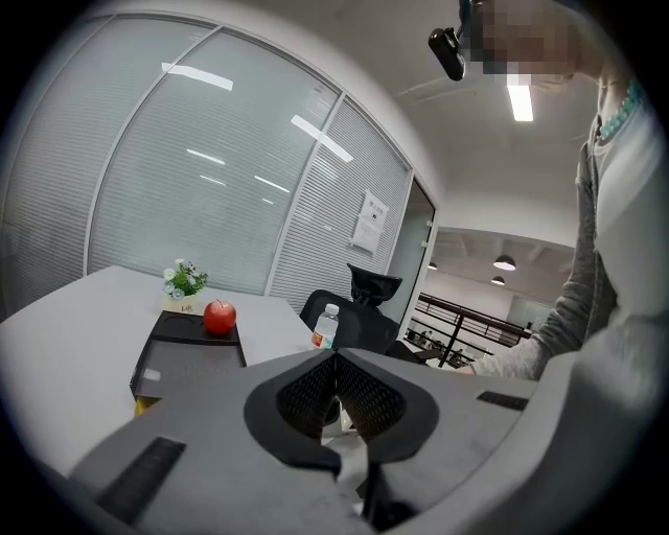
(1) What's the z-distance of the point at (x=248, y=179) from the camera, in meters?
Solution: about 0.732 meters
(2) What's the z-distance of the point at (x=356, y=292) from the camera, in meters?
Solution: about 0.955 meters
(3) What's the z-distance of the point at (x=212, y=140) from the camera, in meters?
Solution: about 0.563 meters
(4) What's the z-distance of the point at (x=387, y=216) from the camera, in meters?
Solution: about 1.446 meters
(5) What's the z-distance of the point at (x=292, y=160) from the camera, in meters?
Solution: about 0.839 meters
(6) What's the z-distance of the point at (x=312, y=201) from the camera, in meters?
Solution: about 0.980 meters
